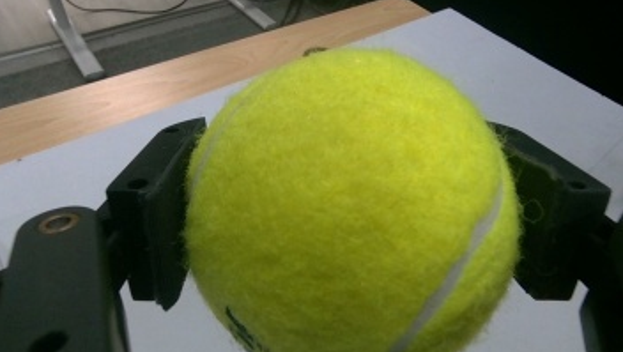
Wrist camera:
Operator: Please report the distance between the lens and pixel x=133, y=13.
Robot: 1790 millimetres.
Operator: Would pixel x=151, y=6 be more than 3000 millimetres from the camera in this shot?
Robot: Nope.
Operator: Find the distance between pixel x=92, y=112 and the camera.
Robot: 390 millimetres.
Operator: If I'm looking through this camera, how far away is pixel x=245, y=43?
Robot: 509 millimetres.
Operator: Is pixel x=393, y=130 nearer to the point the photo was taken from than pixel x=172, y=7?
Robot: Yep.
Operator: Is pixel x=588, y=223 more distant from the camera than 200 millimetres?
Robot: Nope.
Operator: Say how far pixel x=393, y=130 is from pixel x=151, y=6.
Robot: 2130 millimetres.
